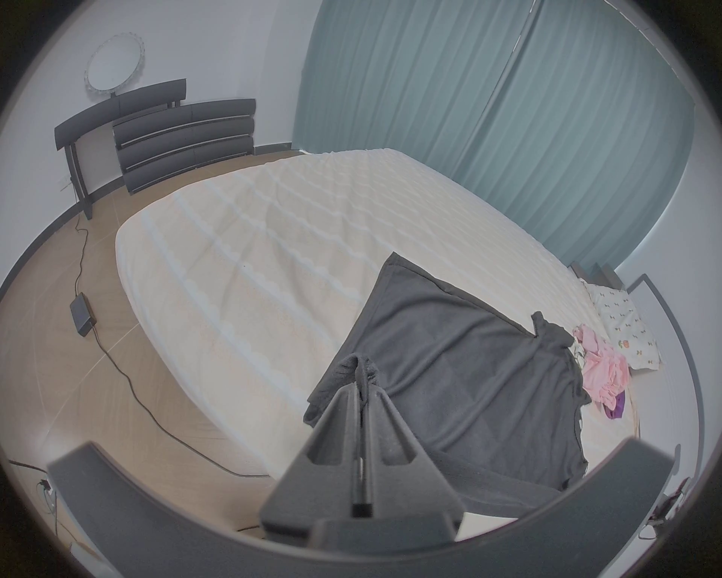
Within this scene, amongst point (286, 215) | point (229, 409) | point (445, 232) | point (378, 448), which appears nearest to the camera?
point (378, 448)

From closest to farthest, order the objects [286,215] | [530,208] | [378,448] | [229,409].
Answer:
1. [378,448]
2. [229,409]
3. [286,215]
4. [530,208]

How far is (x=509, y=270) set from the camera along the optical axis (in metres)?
0.513

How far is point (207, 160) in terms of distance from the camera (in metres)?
1.229

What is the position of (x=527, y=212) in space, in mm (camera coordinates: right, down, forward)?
(1277, -583, 1136)

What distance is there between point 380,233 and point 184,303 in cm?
36.2

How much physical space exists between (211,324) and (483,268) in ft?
1.866

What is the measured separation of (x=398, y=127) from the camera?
4.235 feet

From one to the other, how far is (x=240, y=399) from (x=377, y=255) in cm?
29.9

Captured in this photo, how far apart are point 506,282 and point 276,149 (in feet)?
7.928

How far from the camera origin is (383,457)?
51 millimetres

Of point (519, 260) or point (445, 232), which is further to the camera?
point (519, 260)

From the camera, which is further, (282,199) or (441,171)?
(441,171)

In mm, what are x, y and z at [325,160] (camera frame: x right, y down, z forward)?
(-118, -443, 597)

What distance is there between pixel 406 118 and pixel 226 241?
168.7 centimetres

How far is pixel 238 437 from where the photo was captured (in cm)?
14.7

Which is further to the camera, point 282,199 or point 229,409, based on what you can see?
point 282,199

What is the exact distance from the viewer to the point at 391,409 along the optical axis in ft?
0.239

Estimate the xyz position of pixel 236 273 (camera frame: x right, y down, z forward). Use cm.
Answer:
(-17.1, -2.2, 24.5)

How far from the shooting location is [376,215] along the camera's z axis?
449 mm

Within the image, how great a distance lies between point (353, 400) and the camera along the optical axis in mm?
79

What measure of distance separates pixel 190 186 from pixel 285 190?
22.1 centimetres

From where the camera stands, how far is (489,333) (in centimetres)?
30.4
